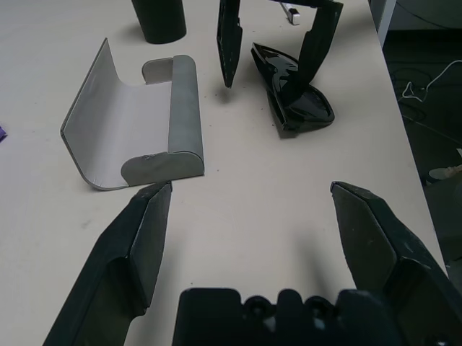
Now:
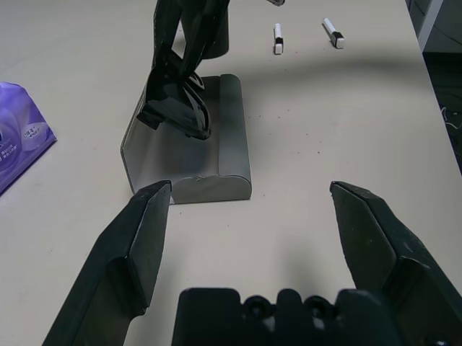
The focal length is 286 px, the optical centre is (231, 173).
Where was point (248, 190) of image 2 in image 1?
[201, 166]
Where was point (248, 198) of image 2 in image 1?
[202, 174]
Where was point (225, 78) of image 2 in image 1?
[178, 59]
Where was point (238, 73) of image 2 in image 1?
[193, 54]
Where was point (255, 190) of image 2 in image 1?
[207, 166]
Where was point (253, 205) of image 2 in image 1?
[206, 182]
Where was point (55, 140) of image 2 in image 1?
[5, 135]
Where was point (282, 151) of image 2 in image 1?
[237, 126]
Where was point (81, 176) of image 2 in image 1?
[31, 168]
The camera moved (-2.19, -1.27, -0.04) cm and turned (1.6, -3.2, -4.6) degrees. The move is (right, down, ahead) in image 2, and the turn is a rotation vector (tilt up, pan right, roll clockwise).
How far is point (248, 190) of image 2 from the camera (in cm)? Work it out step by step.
In image 1: (201, 166)
Lens distortion: small
Without the rotation = (201, 166) rotated by (-1.6, 3.2, 4.6) degrees = (217, 172)
Parallax in x = 217 - 248 = -31 px
Pixels from centre = 217 - 231 = -14 px
Depth = (focal length * move right - pixels from centre * move ahead) / parallax = (286 * (-2.19) - (-14) * (-0.04)) / (-31) = (-626.34 - 0.56) / (-31) = -626.9 / (-31) = 20.2 cm
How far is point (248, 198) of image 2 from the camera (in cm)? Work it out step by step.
In image 1: (202, 174)
Lens distortion: small
Without the rotation = (202, 174) rotated by (-1.6, 3.2, 4.6) degrees = (218, 180)
Parallax in x = 218 - 248 = -30 px
Pixels from centre = 218 - 231 = -13 px
Depth = (focal length * move right - pixels from centre * move ahead) / parallax = (286 * (-2.19) - (-13) * (-0.04)) / (-30) = (-626.34 - 0.52) / (-30) = -626.86 / (-30) = 20.9 cm
